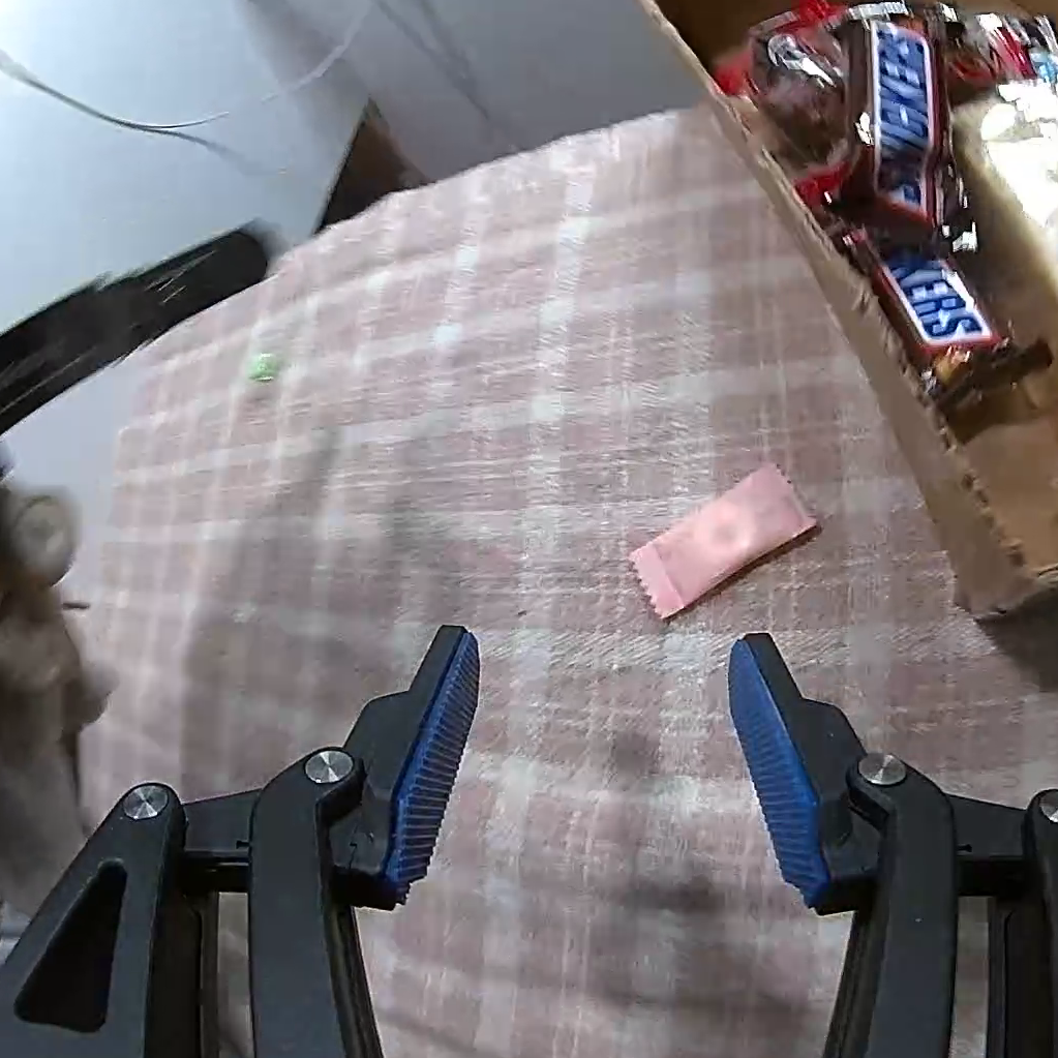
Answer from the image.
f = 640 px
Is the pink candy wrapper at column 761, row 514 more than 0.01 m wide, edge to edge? Yes
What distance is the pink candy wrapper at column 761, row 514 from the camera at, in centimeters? 16.6 cm
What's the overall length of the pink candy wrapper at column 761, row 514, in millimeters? 49 mm
